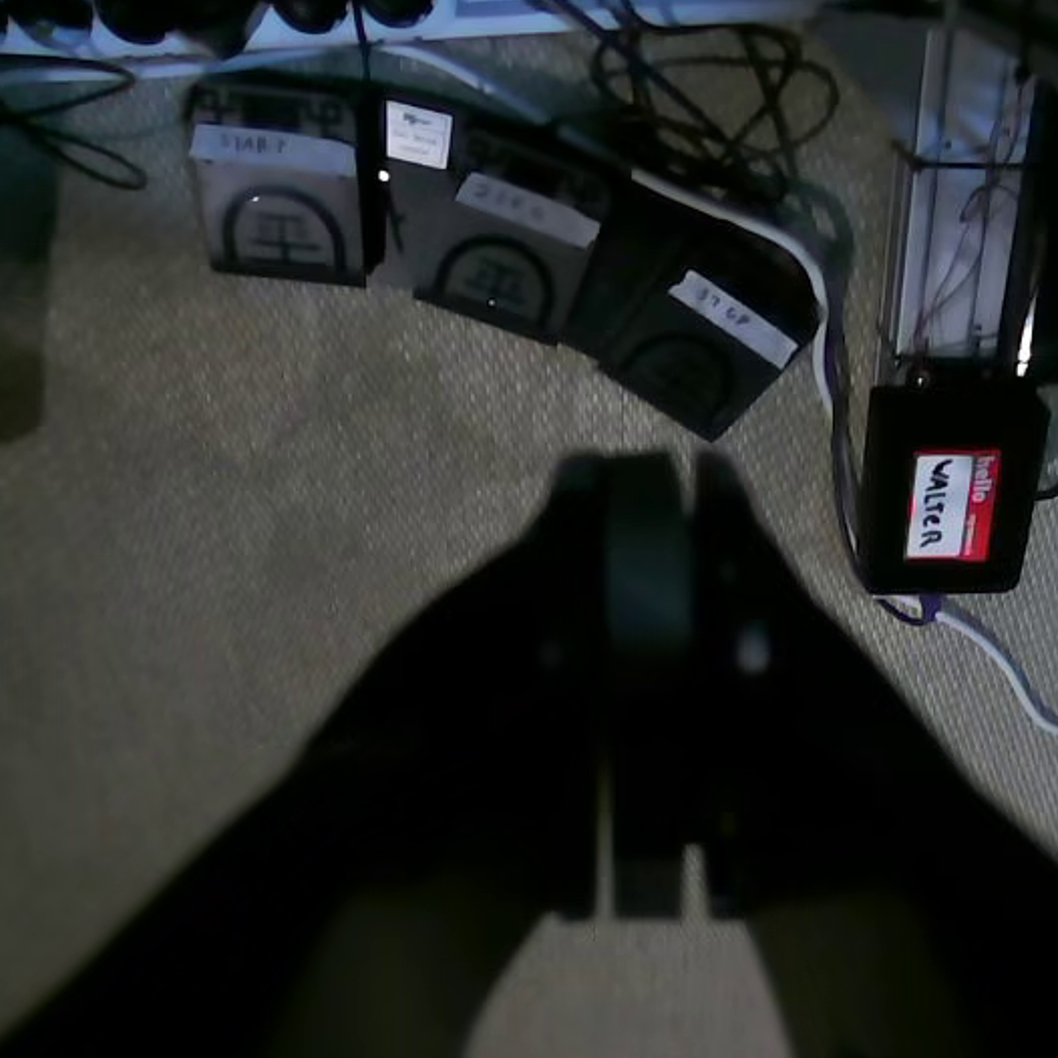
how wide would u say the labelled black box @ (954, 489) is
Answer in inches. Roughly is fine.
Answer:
Around 4 inches.
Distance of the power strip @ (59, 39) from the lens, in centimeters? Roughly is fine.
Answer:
Around 58 centimeters.
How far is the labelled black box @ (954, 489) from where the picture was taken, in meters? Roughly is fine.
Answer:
Around 0.72 meters.
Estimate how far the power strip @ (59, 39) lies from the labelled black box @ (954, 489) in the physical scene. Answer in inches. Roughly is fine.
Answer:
Around 23 inches.
